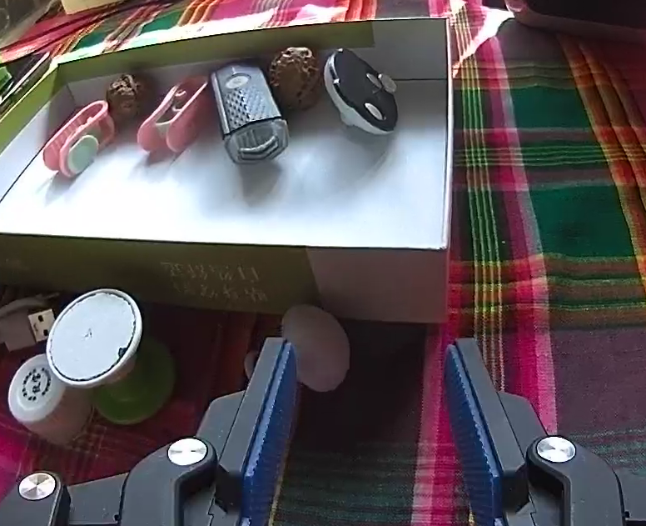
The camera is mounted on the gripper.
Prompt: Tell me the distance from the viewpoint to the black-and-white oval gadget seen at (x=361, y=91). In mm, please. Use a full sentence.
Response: The black-and-white oval gadget seen at (x=361, y=91) appears at a camera distance of 208 millimeters.

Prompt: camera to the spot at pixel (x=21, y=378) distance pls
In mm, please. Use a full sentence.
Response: The spot at pixel (x=21, y=378) sits 151 millimeters from the camera.

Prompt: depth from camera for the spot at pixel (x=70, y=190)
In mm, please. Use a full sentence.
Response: Measured from the camera, the spot at pixel (x=70, y=190) is 242 millimeters away.

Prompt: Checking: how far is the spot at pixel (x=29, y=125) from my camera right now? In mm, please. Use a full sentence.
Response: From the viewpoint of this photo, the spot at pixel (x=29, y=125) is 263 millimeters away.

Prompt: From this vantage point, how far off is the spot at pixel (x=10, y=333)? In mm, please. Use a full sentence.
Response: The z-distance from the camera to the spot at pixel (x=10, y=333) is 178 millimeters.

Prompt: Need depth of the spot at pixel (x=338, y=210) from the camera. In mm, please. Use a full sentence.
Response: From where the picture was taken, the spot at pixel (x=338, y=210) is about 197 millimeters away.

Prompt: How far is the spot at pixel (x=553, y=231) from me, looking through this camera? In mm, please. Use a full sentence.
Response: The z-distance from the camera to the spot at pixel (x=553, y=231) is 172 millimeters.

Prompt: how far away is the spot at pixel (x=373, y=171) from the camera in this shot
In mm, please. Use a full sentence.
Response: The spot at pixel (x=373, y=171) sits 207 millimeters from the camera.

